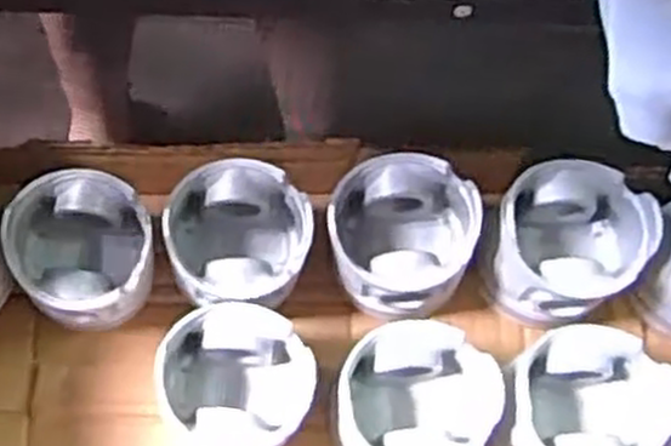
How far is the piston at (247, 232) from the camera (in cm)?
62.4
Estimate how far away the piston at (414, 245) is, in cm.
61.8
